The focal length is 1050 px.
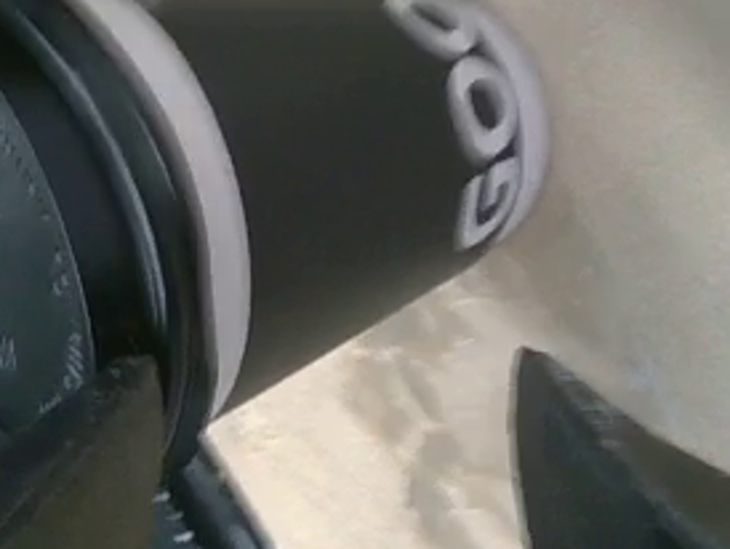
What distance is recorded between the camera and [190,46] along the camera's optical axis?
157mm

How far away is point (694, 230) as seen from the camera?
20.8 centimetres

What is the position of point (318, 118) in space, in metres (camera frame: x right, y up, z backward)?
(-0.008, 0.025, -0.169)

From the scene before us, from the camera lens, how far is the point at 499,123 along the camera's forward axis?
20.9cm

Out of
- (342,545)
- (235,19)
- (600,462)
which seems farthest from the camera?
(342,545)

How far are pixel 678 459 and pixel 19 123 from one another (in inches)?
3.75

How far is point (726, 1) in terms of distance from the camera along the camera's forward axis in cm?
19.1

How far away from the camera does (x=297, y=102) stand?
167 mm

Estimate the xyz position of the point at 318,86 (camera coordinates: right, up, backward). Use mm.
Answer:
(-8, 31, -172)

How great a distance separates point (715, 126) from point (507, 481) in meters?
0.11

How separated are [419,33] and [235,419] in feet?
0.59

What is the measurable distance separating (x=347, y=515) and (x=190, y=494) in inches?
3.52

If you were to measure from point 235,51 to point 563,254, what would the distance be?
99 mm

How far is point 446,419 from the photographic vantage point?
274 millimetres

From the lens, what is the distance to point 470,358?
261 mm

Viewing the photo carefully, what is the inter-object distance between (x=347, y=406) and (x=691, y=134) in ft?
0.45

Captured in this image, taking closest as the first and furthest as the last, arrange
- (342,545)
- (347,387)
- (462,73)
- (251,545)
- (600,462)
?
(600,462), (462,73), (347,387), (342,545), (251,545)

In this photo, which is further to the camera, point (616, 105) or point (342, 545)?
point (342, 545)

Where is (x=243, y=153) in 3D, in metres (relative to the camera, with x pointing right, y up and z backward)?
(-0.018, 0.018, -0.156)

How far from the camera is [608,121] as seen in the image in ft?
0.70

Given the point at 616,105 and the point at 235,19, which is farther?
the point at 616,105

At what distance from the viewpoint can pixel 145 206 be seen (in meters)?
0.14

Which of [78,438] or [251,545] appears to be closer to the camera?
[78,438]
